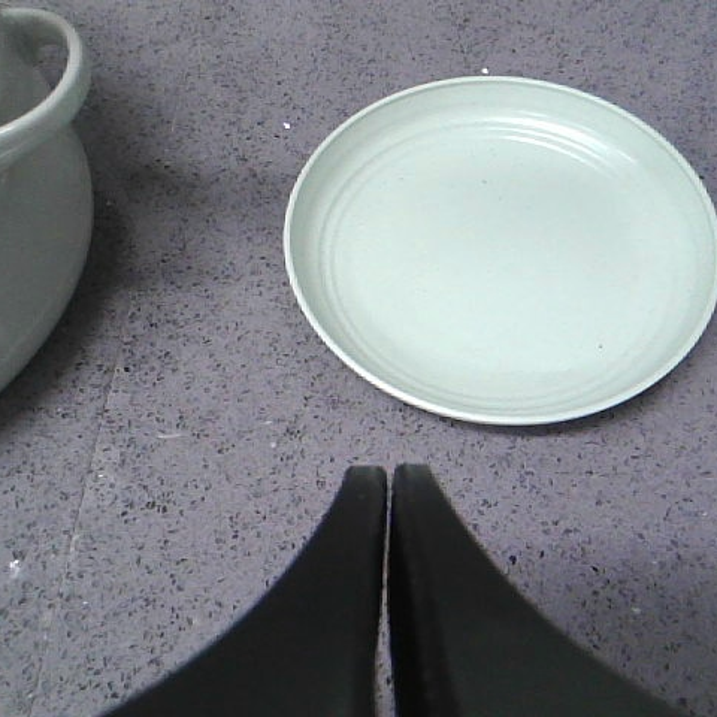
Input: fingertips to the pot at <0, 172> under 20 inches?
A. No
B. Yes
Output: B
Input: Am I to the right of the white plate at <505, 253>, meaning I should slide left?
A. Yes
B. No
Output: B
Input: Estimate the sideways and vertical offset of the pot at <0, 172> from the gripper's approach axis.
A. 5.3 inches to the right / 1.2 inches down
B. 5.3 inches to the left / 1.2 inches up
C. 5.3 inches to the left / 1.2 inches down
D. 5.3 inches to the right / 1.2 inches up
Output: B
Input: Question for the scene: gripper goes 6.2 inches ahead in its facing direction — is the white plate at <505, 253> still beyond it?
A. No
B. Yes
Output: B
